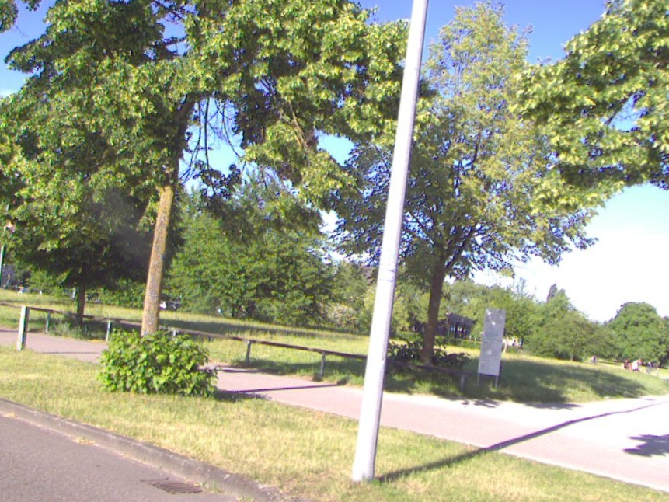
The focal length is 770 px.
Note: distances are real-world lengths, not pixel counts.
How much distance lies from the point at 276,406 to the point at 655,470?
18.1 ft

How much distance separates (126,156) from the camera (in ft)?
38.0

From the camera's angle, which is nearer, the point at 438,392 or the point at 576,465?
the point at 576,465

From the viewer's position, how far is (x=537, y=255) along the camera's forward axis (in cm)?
1763

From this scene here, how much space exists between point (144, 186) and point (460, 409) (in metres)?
7.20

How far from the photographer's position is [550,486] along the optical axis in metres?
8.56

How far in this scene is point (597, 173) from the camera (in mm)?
6856

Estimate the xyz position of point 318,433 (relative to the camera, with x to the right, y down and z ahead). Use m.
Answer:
(-0.22, 2.29, 9.83)

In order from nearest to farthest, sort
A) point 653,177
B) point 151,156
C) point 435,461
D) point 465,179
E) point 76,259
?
point 653,177
point 435,461
point 151,156
point 465,179
point 76,259

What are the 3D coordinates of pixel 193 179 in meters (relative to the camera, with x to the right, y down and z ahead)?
(-2.35, -1.14, 12.74)

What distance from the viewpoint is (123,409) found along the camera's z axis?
31.6ft

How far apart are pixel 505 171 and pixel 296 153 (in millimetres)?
6466

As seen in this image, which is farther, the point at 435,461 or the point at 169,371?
the point at 169,371

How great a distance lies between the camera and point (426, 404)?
15.1 meters

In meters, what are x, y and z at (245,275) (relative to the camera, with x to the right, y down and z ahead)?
(-5.66, 1.51, 47.76)

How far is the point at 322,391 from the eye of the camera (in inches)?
602

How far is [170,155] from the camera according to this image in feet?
32.9

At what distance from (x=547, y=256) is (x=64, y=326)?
13309 mm

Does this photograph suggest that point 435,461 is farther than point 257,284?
No

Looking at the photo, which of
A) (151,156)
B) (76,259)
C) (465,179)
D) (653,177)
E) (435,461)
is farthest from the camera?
(76,259)

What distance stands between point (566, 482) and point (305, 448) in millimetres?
3055

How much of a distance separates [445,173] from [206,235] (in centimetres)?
3575

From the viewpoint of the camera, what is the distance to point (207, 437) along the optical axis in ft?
27.7
